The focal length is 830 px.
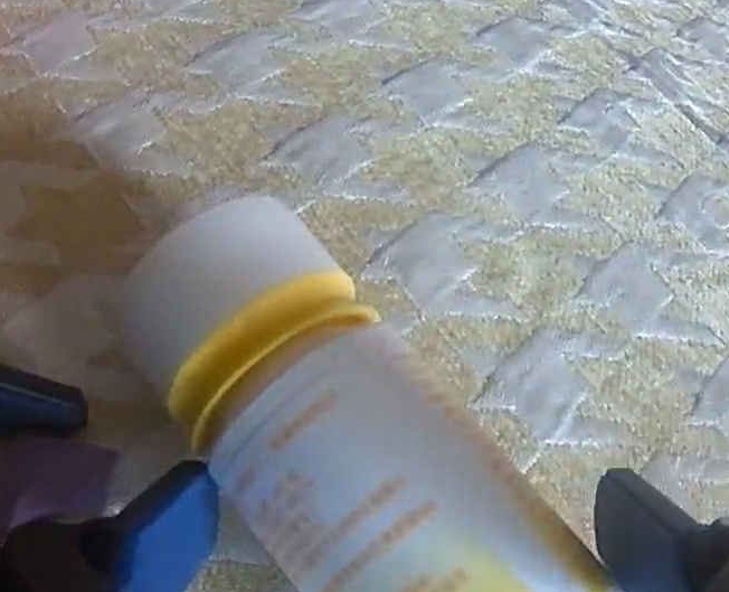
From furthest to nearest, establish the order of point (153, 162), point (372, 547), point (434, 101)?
point (434, 101), point (153, 162), point (372, 547)

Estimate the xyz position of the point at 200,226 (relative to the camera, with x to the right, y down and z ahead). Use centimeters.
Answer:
(-2.8, -1.2, 14.3)

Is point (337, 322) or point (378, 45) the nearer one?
point (337, 322)

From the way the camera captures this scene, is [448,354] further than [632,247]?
No

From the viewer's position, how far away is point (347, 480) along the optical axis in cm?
12.1

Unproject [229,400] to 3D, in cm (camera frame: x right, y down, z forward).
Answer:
(-2.2, 1.7, 13.2)

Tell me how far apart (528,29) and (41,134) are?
0.171 metres

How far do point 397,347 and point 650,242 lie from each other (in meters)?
0.128

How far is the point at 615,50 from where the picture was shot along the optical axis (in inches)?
11.34

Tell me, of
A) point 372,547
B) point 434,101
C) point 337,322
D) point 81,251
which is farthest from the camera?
point 434,101

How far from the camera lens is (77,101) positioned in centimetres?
22.5

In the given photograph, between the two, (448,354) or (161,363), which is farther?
(448,354)

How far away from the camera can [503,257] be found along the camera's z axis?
22.2cm

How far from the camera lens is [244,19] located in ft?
0.848

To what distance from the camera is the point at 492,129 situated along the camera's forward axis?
250 millimetres

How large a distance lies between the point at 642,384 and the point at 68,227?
0.151 meters

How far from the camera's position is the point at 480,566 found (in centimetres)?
11.5

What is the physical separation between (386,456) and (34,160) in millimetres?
140

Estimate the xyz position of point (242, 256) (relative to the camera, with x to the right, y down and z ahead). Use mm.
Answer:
(-21, -7, 139)

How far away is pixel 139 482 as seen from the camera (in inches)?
6.59

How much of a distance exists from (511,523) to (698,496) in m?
0.095

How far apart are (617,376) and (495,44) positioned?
12.9 centimetres

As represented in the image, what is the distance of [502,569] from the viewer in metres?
0.115
